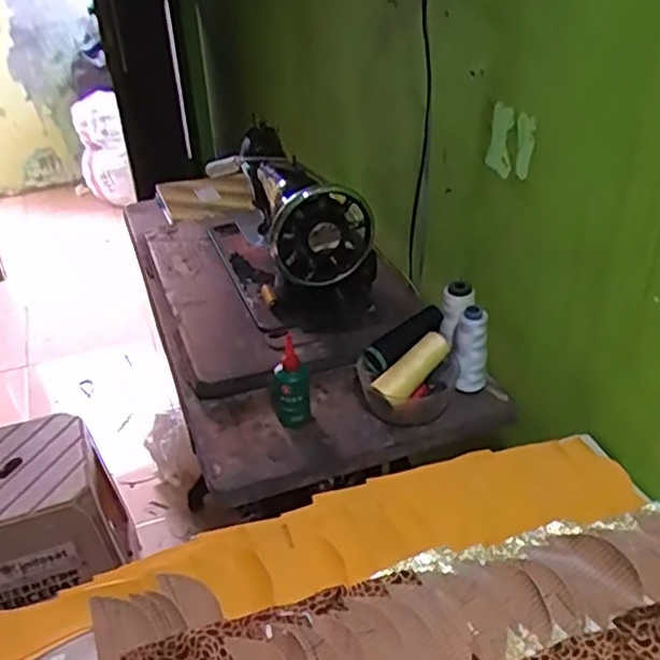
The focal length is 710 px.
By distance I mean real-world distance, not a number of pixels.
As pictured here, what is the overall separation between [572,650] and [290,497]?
0.337 metres

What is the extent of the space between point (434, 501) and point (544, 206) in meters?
0.373

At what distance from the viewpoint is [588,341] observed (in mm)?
821

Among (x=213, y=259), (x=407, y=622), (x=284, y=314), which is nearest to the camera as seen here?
(x=407, y=622)

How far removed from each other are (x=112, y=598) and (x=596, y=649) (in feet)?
1.415

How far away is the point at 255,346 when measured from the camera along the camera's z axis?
3.388 feet

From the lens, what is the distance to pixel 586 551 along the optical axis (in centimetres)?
67.2

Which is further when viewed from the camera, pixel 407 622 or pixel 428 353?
pixel 428 353

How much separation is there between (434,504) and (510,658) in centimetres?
18.3

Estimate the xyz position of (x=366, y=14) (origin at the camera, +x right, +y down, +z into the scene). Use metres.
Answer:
(0.065, -0.568, 1.271)

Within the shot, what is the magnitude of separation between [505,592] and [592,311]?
33.7 cm

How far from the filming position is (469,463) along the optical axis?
0.769m

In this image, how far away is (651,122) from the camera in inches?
25.80

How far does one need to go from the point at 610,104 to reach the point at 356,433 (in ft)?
1.532

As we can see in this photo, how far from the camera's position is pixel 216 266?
1251 millimetres

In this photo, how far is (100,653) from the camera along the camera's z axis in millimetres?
621

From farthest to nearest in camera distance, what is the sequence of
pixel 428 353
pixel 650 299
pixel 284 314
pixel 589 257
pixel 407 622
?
pixel 284 314 > pixel 428 353 > pixel 589 257 > pixel 650 299 > pixel 407 622

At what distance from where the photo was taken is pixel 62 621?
0.639 meters

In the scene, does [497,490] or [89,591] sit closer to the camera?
[89,591]

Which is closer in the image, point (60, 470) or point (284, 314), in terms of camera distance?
point (284, 314)

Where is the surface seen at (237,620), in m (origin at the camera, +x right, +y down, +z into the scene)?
(-0.083, 0.259, 0.630)

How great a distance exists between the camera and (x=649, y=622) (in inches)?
24.22

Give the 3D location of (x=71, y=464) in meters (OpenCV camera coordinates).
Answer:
(-0.502, 0.262, 1.370)
